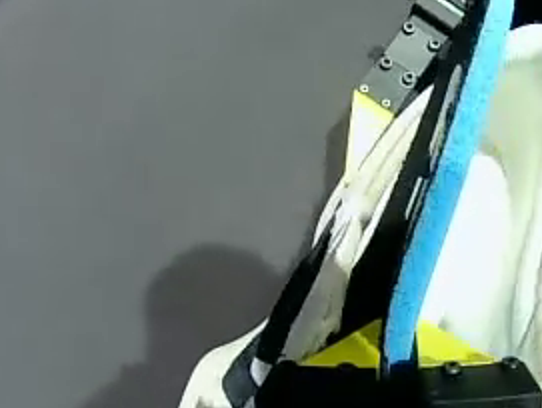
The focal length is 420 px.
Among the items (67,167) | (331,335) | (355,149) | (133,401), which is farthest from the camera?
(67,167)

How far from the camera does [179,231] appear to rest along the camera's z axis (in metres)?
0.216

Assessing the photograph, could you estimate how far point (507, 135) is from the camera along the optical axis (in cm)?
13.5

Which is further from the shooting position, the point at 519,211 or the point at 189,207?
the point at 189,207

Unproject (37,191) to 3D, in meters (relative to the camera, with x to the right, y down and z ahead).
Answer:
(-0.141, -0.004, 0.224)

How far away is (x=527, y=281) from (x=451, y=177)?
0.065 meters

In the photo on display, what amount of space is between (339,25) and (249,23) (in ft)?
0.187

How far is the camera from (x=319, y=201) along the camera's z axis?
0.714 ft

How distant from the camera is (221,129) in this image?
23.0cm

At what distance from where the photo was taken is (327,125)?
0.229 metres

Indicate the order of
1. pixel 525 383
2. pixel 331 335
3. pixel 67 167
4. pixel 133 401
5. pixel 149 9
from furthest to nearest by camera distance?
pixel 149 9, pixel 67 167, pixel 133 401, pixel 331 335, pixel 525 383

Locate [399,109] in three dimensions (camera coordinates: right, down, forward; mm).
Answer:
(53, -40, 169)

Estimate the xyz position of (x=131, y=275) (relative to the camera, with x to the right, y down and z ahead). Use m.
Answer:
(-0.074, 0.037, 0.211)

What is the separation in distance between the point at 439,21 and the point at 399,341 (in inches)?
5.71

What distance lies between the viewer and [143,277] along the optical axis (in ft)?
0.689

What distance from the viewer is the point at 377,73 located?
17.2 centimetres

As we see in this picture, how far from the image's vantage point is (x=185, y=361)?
19.9 centimetres

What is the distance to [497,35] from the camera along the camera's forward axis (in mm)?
84

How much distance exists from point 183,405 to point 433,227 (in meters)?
0.156

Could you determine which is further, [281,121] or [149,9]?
[149,9]

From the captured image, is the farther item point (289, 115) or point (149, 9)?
point (149, 9)

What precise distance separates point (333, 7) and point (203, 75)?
3.73 inches

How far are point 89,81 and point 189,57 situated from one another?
6.7 centimetres
